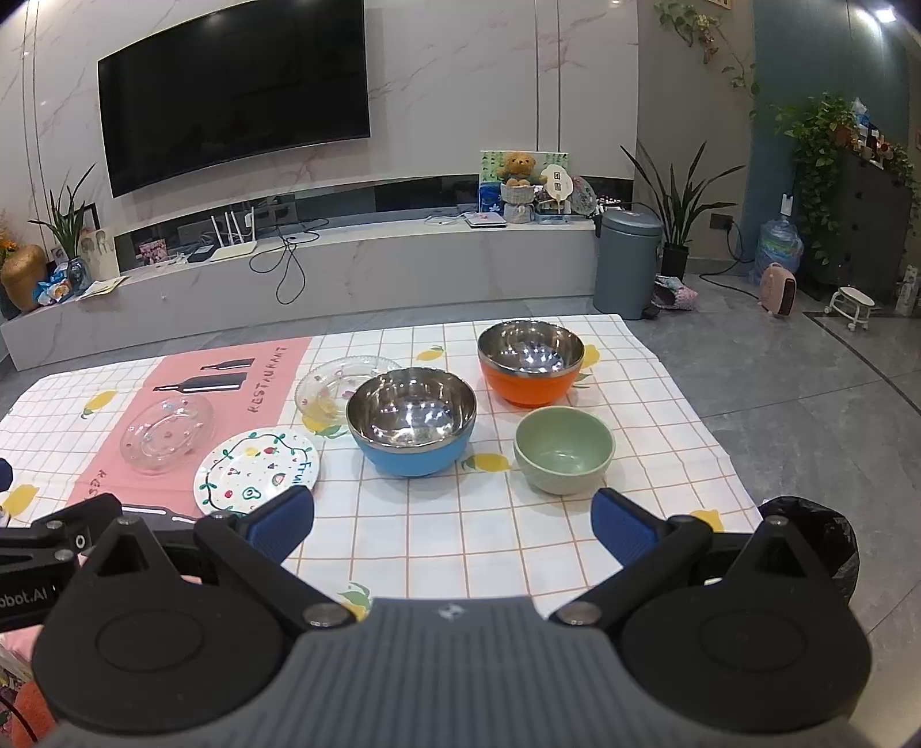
Moving the blue steel bowl at pixel (412, 421) horizontally to reach the white painted plate at pixel (256, 471): right or left?
left

For the small green bowl at pixel (564, 449), the stationary target, which direction must the blue steel bowl at pixel (412, 421) be moved horizontally in the image?
right

What depth direction, closer to the camera or farther from it, takes the grey bin at pixel (627, 262) to the small green bowl at pixel (564, 449)?
closer

Considering only horizontal position, should the grey bin at pixel (627, 262) be moved right or left to be centred in the frame?
left

Considering only width, is the small green bowl at pixel (564, 449) too wide to pass between fingers opened to 2 inches? Write 1 for yes and 0 for no.
1

In the image, should the white painted plate at pixel (256, 471) move up or down to reach the grey bin at pixel (627, 262)?
up

Is the blue steel bowl at pixel (412, 421) positioned nearer to the camera than the grey bin at pixel (627, 262), or farther away from it? Answer with closer or farther.
closer

